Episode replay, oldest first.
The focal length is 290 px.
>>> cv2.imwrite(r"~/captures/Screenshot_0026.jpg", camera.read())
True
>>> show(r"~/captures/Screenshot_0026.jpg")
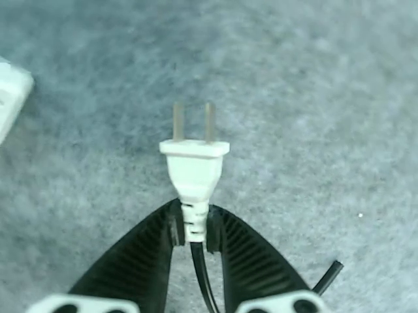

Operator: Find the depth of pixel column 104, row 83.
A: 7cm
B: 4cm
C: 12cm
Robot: C
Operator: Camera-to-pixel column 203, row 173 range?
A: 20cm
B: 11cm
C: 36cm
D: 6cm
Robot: B
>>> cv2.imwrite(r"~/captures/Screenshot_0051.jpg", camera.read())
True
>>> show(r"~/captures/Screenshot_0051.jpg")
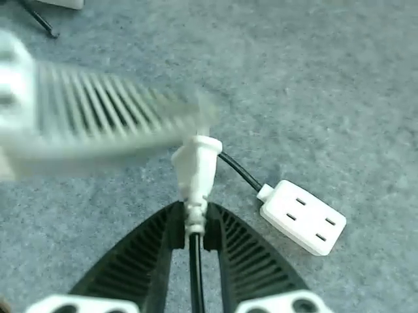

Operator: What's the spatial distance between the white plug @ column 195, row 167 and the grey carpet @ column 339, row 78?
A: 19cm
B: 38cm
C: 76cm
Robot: A
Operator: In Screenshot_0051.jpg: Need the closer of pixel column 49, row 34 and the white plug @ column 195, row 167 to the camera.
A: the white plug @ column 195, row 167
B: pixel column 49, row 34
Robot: A
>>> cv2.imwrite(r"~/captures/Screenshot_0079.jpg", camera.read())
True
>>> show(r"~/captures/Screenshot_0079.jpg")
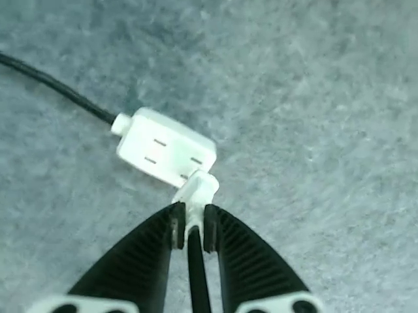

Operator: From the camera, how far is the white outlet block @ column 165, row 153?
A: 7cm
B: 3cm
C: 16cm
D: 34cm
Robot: C
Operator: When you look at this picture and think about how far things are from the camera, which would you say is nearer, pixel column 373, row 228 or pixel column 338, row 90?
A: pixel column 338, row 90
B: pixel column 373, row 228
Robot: A
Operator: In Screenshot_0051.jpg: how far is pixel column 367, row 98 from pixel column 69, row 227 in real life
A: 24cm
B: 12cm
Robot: A
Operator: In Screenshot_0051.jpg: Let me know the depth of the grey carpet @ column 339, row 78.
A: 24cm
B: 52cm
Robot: A
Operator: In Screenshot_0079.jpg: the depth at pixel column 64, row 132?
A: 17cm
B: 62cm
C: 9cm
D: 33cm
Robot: A
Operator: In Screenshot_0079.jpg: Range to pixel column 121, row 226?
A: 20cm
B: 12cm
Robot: A
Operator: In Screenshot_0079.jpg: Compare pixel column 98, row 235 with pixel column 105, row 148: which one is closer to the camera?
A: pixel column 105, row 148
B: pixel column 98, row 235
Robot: A
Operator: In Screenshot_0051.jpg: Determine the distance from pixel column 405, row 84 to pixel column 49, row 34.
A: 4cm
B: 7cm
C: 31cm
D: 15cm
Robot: C
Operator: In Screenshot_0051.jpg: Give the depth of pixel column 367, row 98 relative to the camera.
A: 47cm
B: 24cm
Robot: B
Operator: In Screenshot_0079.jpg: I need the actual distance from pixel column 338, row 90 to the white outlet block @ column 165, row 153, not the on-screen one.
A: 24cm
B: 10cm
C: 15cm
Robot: B
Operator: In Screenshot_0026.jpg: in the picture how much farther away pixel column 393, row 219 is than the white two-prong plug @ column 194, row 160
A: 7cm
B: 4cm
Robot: B
